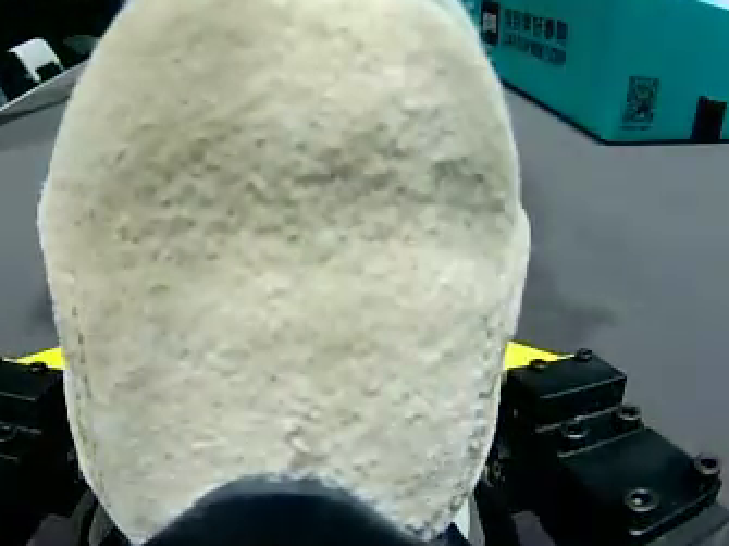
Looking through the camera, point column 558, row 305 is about 18 cm away.
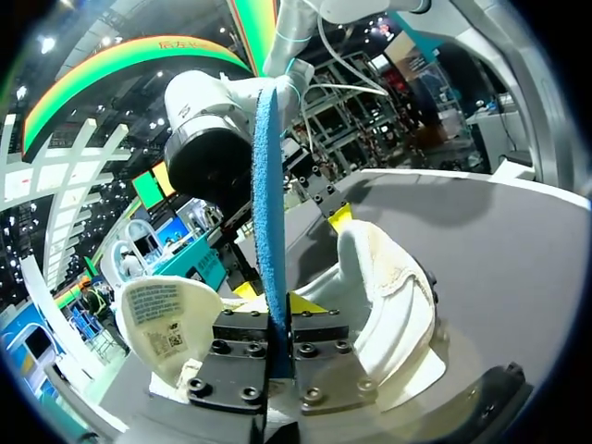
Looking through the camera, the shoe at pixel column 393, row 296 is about 7 cm away.
